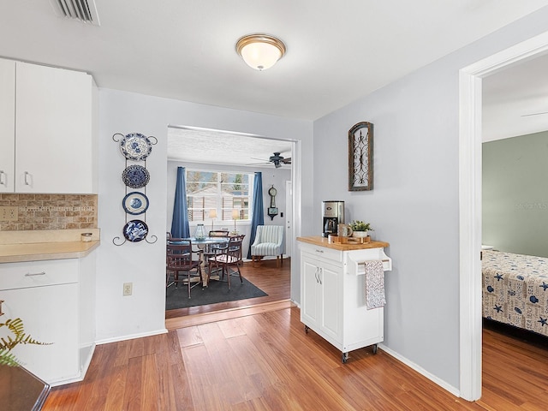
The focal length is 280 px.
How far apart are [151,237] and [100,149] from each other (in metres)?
0.94

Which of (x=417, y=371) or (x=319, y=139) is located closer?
(x=417, y=371)

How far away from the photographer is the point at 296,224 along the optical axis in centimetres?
364

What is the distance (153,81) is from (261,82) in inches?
37.1

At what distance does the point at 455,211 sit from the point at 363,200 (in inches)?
36.4

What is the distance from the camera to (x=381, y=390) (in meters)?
1.96

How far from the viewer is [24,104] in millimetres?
2117

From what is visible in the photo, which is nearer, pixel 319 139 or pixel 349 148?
pixel 349 148

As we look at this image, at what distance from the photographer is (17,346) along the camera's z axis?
183cm

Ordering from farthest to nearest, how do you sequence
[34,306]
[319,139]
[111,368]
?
[319,139]
[111,368]
[34,306]

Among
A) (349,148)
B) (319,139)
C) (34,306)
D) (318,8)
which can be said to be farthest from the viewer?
(319,139)

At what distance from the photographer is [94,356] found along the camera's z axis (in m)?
2.38

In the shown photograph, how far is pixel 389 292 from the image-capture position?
2.49 metres

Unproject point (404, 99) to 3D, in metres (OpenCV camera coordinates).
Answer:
(1.08, -0.88, 2.36)

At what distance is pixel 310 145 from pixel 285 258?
412 cm

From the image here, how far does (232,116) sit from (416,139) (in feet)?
6.22

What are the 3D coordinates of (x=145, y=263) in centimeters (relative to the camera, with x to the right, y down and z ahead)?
(-126, 56, 278)

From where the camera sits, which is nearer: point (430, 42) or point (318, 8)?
point (318, 8)

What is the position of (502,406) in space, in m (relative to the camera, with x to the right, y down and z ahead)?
(1.45, 1.28, 1.81)

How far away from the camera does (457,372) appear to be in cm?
193

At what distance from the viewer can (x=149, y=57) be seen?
2.08 meters

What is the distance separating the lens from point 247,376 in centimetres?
212

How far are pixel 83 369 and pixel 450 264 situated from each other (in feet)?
9.08
